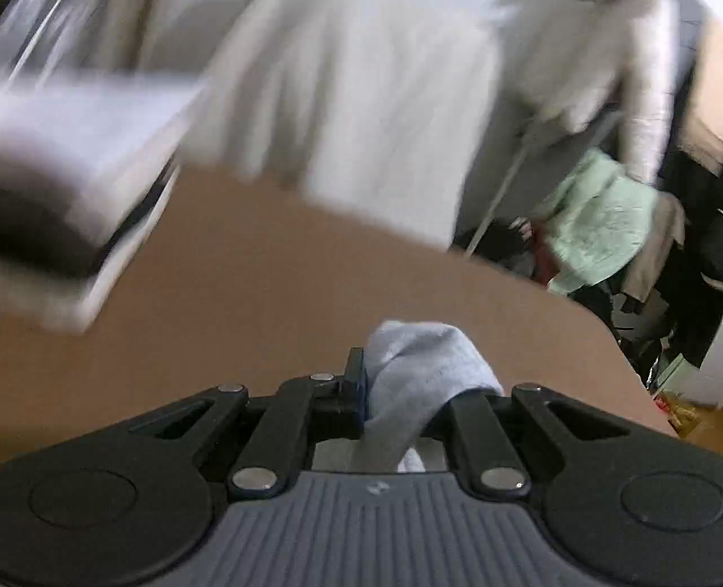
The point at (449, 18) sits 100.9 cm from the camera.
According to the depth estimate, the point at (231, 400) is 9.4 cm from the camera.
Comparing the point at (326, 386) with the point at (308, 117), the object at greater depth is the point at (308, 117).
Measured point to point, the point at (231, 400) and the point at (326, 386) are 2.6 cm apart.
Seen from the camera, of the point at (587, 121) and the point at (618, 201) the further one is the point at (618, 201).
